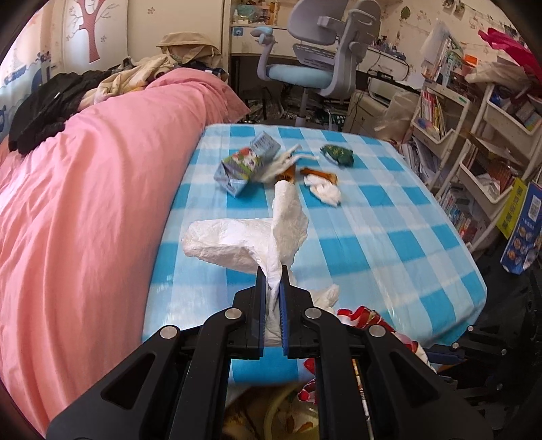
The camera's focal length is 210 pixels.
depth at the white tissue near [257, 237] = 0.13 m
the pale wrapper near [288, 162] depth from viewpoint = 0.33 m
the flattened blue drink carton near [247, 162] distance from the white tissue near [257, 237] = 0.17 m
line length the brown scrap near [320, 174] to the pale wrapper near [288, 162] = 0.06 m
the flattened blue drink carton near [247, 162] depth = 0.28 m
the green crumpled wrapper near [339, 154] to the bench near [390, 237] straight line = 0.19 m
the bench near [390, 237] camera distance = 0.27 m
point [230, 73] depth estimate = 1.09 m
